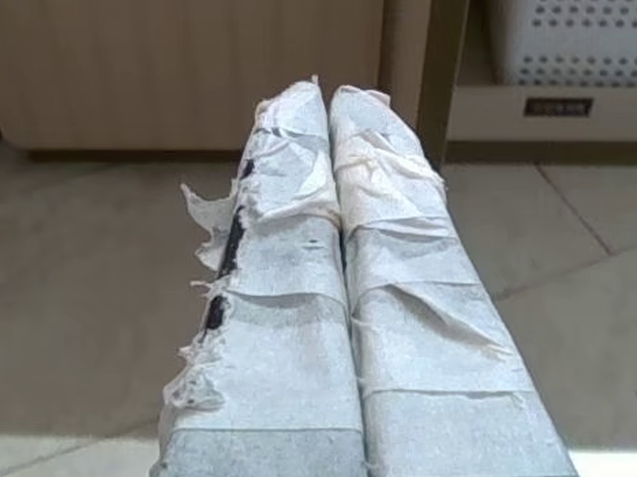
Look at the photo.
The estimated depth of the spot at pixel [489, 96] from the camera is ninety-five centimetres.
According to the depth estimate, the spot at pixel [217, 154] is one hundred four centimetres from the camera.
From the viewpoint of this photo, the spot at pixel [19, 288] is ninety-two centimetres away.
